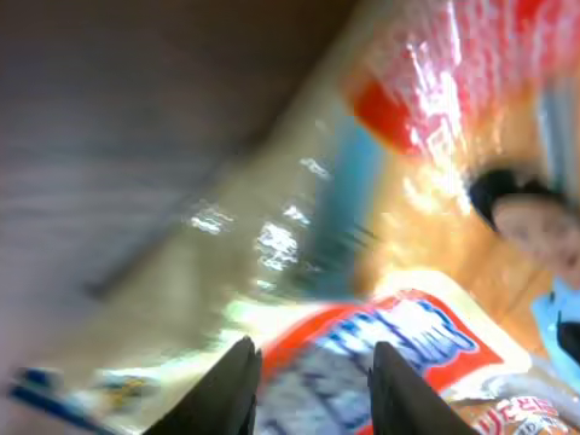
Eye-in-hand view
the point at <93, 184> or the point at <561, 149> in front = the point at <561, 149>
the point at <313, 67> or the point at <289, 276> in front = the point at <313, 67>
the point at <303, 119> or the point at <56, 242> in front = the point at <303, 119>
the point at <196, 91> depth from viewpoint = 100 mm
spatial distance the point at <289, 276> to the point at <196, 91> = 66 mm
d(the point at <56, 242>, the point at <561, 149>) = 163 mm
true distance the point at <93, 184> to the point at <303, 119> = 73 mm
